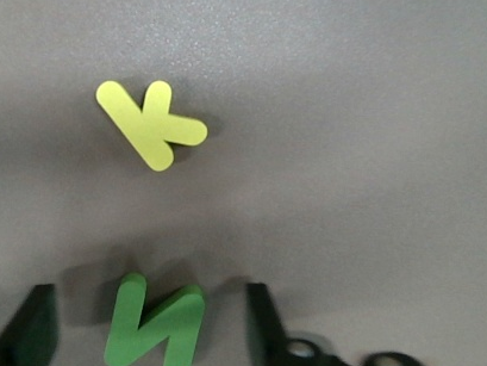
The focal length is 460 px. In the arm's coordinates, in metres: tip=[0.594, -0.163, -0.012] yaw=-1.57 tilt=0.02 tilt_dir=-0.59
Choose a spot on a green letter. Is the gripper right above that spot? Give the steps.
Green letter: pixel (155, 326)
Spot straight below the gripper: (150, 302)
Gap right in the image ≈ 0.002 m
Gap up in the image ≈ -0.003 m
Image right, in the arm's axes = (cos(yaw), sin(yaw)) = (cos(-1.57), sin(-1.57)) = (0.001, -1.000)
Image up, in the arm's axes = (-sin(yaw), cos(yaw)) = (1.000, 0.001)
Move = gap right * image right + gap up * image up = 0.002 * (0.001, -1.000) + (-0.003) * (1.000, 0.001) = (-0.003, -0.002) m
Goal = tip + move = (0.594, -0.163) + (-0.003, -0.002) = (0.591, -0.165) m
Length of the move = sqrt((-0.003)^2 + (-0.002)^2) = 0.004 m
Lined up (within 0.02 m)? 0.004 < 0.02, so yes
